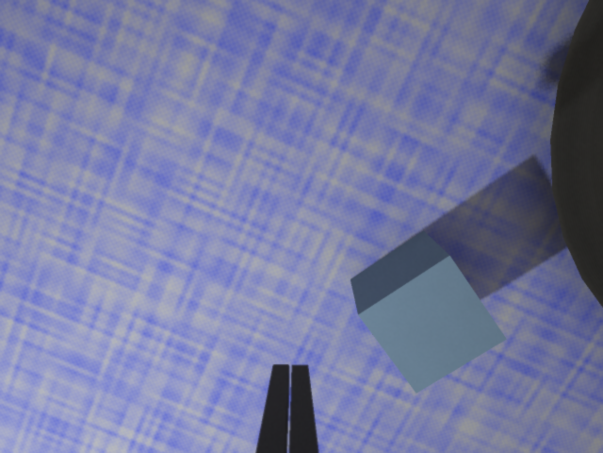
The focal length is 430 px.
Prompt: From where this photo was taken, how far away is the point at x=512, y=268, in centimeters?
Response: 23.4 centimeters

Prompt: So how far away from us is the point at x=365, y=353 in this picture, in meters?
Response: 0.248 meters

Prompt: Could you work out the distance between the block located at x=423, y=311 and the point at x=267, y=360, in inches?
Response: 4.1 inches

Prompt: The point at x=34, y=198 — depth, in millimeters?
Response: 235 millimeters

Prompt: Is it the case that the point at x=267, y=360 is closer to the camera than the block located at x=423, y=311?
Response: No

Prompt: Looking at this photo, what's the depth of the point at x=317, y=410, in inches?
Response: 10.1 inches

